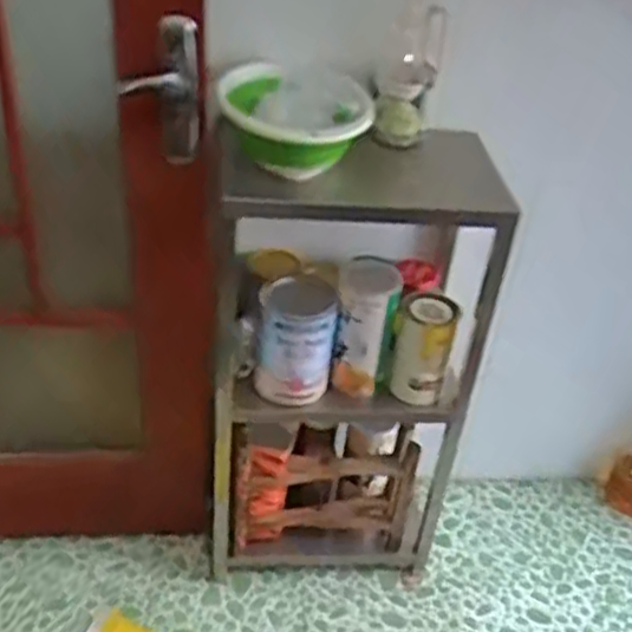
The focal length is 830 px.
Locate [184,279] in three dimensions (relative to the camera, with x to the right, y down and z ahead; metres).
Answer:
(-0.188, -0.052, 1.211)

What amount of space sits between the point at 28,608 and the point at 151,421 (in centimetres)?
41.8

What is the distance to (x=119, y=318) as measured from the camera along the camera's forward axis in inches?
50.76

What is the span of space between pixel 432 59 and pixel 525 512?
101.7cm

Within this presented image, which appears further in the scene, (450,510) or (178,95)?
(450,510)

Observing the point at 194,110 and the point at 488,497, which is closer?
the point at 194,110

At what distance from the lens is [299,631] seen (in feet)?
4.954

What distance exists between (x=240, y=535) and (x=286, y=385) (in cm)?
39.3

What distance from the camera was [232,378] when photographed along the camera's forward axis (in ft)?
4.288

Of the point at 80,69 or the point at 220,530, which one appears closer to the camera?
the point at 80,69

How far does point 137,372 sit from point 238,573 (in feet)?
1.545

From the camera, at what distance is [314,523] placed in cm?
153.0

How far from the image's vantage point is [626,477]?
1.721 meters

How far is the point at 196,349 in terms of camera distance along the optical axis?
1.296 metres

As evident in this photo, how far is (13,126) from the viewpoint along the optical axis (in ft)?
3.661

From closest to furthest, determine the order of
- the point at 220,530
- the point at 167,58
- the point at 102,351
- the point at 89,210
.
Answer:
the point at 167,58 → the point at 89,210 → the point at 102,351 → the point at 220,530

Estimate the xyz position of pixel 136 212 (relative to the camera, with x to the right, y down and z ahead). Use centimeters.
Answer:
(-24.8, -14.3, 117.4)

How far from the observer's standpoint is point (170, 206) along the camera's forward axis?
3.779 feet

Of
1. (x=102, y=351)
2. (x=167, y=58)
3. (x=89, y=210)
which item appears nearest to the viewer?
(x=167, y=58)

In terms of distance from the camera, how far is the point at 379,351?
129.2 cm

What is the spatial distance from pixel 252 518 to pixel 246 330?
0.384m

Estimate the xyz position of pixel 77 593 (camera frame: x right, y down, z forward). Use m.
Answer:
(-0.445, 0.517, 1.535)

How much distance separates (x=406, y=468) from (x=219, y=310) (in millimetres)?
501
